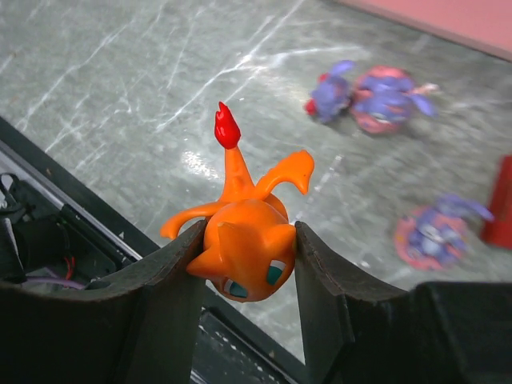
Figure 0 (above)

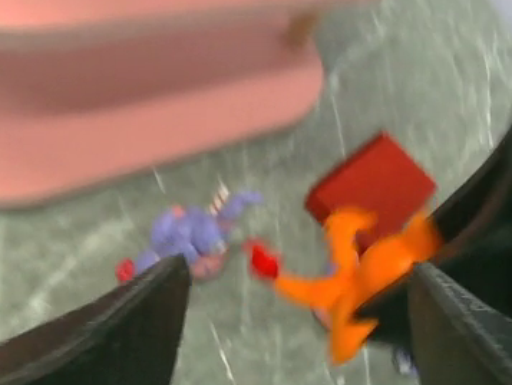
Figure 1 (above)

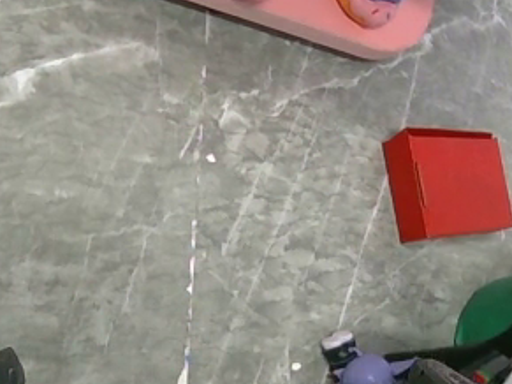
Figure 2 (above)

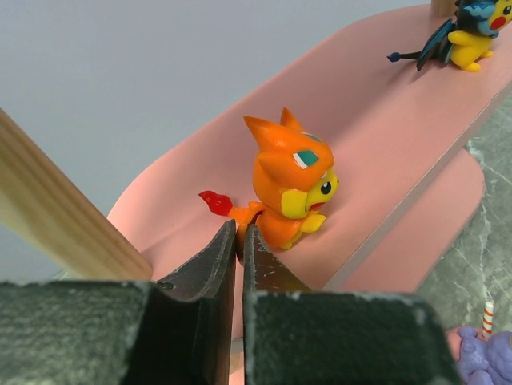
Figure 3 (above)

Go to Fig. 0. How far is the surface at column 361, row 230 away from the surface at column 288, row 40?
~0.214 m
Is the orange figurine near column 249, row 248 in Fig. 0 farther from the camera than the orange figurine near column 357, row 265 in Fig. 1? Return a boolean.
False
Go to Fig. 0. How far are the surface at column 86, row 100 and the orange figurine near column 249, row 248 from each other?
~0.388 m
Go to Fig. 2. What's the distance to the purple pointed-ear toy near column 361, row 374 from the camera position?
~0.437 m
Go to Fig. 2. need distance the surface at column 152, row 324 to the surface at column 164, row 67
~0.156 m
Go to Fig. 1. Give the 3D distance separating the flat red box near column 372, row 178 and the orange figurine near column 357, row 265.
~0.304 m
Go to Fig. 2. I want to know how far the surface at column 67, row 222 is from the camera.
~0.360 m
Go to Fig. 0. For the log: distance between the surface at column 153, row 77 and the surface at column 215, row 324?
~0.305 m
